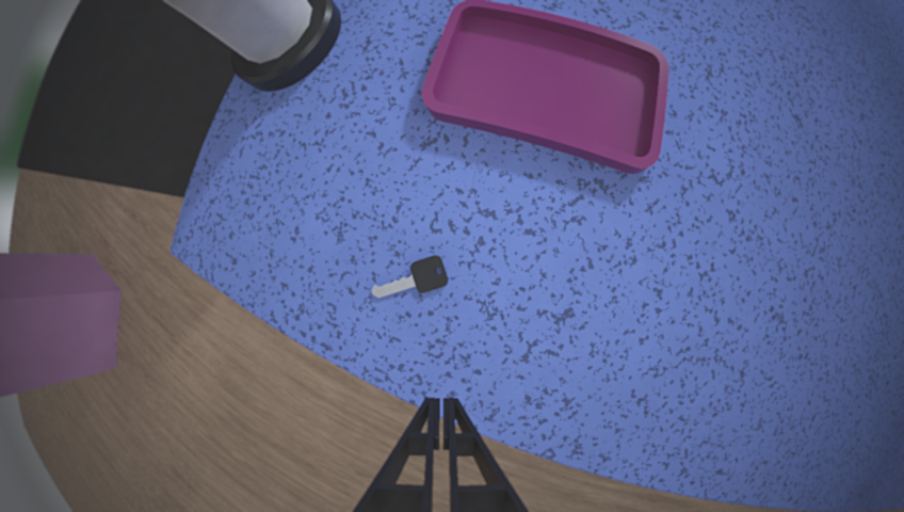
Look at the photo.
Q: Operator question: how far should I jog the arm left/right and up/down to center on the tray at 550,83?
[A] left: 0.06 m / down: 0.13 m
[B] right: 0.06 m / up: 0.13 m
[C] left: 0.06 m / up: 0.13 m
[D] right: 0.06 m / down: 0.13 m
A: [B] right: 0.06 m / up: 0.13 m
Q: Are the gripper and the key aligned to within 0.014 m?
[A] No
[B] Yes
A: [A] No
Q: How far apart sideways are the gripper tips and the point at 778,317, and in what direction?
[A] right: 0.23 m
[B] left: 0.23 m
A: [A] right: 0.23 m
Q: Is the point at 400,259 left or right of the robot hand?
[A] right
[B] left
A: [B] left
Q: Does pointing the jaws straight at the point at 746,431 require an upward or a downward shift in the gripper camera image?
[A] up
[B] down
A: [B] down
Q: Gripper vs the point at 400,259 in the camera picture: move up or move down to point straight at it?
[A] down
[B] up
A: [B] up
